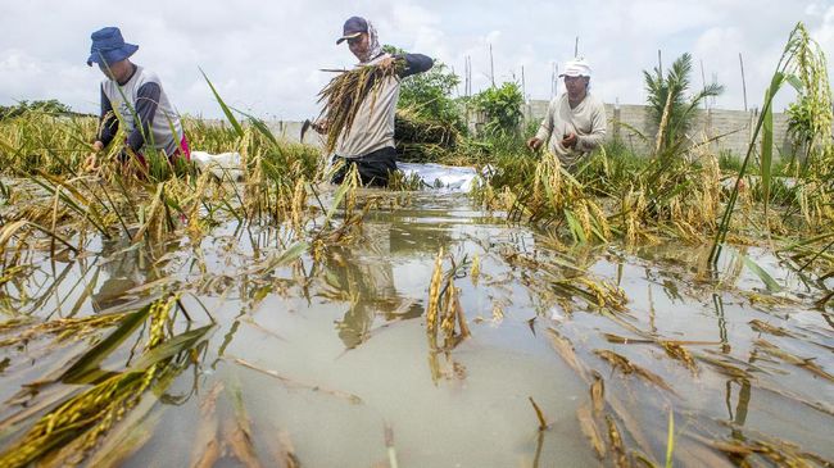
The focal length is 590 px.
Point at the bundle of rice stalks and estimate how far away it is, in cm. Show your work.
Pixel: (349, 99)
Edge pixels: (325, 151), (375, 66)
Size in pixels = √((375 − 325)² + (151 − 66)²) = 99 px
Physical size ≈ 57.3 cm
Distance from the camera = focal length × physical size ÷ size in pixels = 590 × 57.3 ÷ 99 = 341.5 cm
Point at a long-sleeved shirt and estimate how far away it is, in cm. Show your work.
Pixel: (379, 110)
Edge pixels: (349, 157), (415, 54)
Size in pixels = √((415 − 349)² + (157 − 54)²) = 122 px
Physical size ≈ 77.8 cm
Distance from the camera = focal length × physical size ÷ size in pixels = 590 × 77.8 ÷ 122 = 376.2 cm
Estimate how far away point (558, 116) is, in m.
4.199
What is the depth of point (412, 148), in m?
5.525
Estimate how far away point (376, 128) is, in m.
3.825
